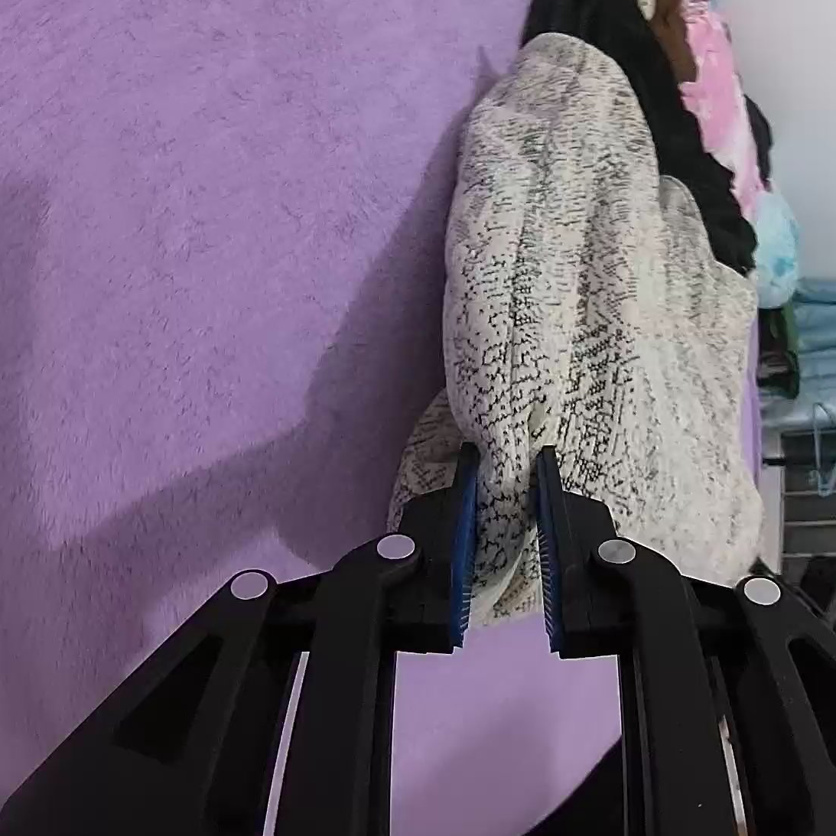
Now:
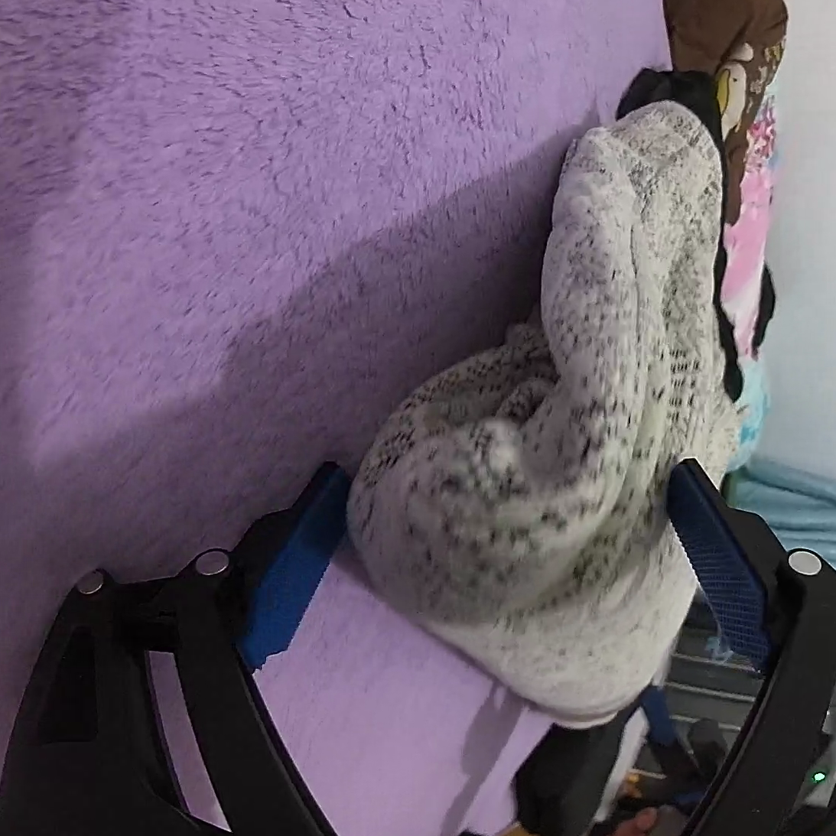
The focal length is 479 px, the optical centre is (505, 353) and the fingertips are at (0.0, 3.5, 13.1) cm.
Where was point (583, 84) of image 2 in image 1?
[467, 72]
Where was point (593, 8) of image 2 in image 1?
out of view
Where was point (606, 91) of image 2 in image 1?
[498, 49]
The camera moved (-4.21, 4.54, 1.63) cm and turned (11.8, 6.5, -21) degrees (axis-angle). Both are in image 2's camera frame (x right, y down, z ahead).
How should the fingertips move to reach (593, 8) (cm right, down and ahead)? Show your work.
Same point in image 1: out of view, so can't triangulate
Depth ≈ 22.8 cm
Right of the camera ≈ 5.3 cm
Down from the camera ≈ -20.8 cm
From the fingertips = (right, down, depth) - fingertips = (5.3, -20.8, 22.8) - (0.0, 3.5, 13.1) = (5.3, -24.3, 9.7) cm
Between the fingers? no
